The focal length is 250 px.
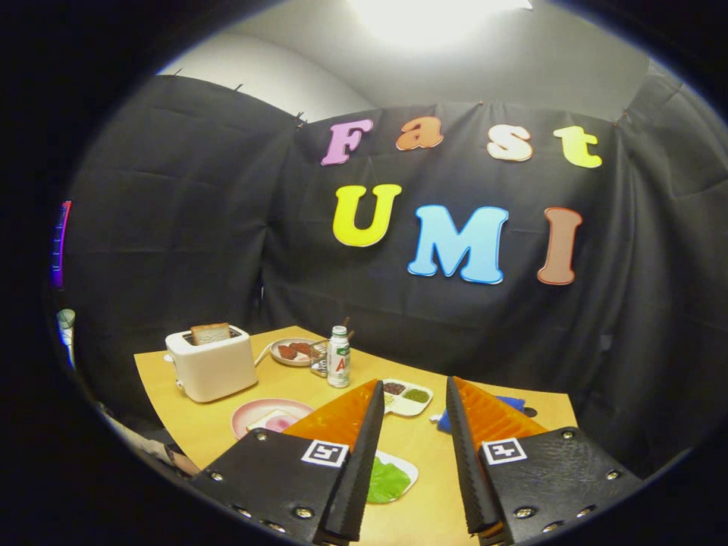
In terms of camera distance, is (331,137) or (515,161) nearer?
(515,161)

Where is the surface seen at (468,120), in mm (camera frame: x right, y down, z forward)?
(272, -525, 555)

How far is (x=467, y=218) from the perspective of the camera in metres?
0.605

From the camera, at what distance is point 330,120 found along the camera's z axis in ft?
2.755

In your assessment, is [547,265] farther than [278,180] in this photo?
No

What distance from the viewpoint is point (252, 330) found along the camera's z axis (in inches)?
38.50

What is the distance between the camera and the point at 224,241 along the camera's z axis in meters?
0.903

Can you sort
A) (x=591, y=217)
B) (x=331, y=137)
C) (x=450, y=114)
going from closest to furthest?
(x=591, y=217)
(x=450, y=114)
(x=331, y=137)

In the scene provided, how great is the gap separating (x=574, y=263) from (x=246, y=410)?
75.8 cm

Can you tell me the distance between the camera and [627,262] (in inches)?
13.58

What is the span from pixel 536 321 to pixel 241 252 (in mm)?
1075

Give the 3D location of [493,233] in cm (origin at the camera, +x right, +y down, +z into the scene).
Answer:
(32.3, -11.9, 56.2)

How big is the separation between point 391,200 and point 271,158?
0.723 m

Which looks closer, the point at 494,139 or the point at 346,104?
the point at 494,139

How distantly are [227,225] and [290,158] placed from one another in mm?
443

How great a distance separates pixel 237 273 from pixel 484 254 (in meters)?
0.917

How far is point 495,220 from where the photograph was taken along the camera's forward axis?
0.559 m

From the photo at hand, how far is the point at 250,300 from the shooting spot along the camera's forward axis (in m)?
0.983

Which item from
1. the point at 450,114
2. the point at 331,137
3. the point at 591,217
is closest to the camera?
the point at 591,217

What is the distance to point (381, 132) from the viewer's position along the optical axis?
2.392 feet

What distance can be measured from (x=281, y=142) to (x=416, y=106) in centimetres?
71.3

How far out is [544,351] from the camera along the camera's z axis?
45.9cm

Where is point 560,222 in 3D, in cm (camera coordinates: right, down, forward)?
(47.1, -15.3, 45.8)
